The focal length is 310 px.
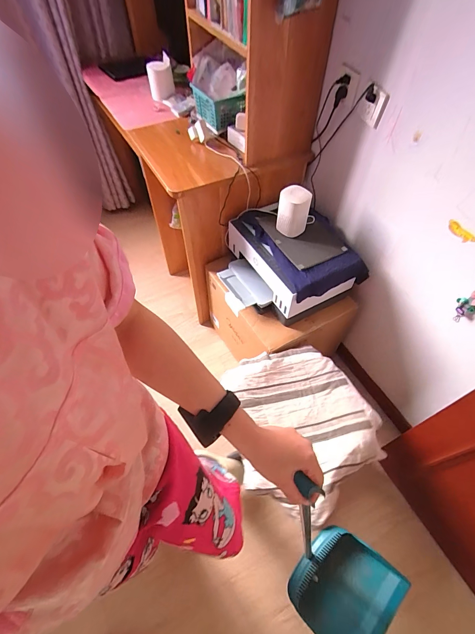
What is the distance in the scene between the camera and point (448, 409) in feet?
2.704

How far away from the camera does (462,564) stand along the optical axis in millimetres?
959

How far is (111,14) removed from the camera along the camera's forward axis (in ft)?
5.400

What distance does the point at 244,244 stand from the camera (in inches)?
46.97

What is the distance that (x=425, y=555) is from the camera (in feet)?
3.332

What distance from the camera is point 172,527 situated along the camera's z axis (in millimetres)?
492

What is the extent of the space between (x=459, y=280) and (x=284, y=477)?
84.5 centimetres

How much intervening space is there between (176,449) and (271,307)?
77.5cm

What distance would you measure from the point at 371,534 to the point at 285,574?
1.229 ft

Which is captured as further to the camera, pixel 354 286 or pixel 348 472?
pixel 354 286

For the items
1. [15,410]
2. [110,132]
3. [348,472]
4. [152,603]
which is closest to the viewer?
[15,410]

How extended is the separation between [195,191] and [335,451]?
0.967m

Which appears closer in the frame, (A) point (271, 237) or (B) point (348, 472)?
(B) point (348, 472)

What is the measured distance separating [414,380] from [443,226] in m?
0.657

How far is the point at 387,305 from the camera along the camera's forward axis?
1.171 metres

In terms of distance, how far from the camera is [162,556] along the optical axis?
1.056m

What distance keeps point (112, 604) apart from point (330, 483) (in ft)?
2.805

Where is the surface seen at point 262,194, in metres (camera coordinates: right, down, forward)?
(0.103, -0.454, 1.265)

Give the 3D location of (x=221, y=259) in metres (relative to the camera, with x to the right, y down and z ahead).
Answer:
(-0.062, -0.223, 1.333)

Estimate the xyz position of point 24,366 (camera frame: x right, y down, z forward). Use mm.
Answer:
(-132, 32, 198)

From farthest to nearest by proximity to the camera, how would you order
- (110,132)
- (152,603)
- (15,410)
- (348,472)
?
(110,132), (152,603), (348,472), (15,410)

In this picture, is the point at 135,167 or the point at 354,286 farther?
the point at 135,167

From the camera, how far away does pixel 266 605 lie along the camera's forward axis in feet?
3.104
